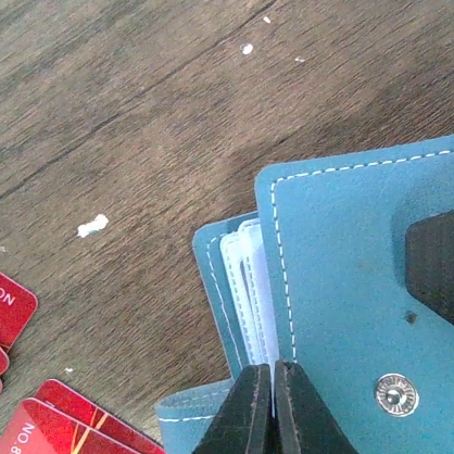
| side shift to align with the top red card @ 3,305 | 70 mm left. |
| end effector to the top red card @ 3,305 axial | 20 mm. |
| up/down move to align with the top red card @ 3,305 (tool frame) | 8 mm up. |
